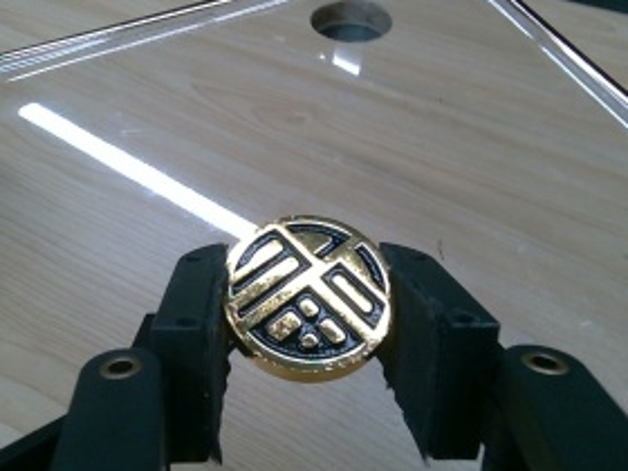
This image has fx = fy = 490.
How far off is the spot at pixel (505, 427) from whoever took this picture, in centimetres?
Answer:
about 6.9 centimetres
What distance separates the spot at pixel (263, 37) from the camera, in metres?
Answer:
about 0.295 metres
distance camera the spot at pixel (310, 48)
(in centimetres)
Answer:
about 29.0 centimetres
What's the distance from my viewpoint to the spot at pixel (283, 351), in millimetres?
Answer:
about 83 millimetres
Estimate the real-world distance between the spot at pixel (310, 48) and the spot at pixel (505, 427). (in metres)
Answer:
about 0.261 metres
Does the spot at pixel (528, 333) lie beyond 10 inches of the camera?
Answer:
no
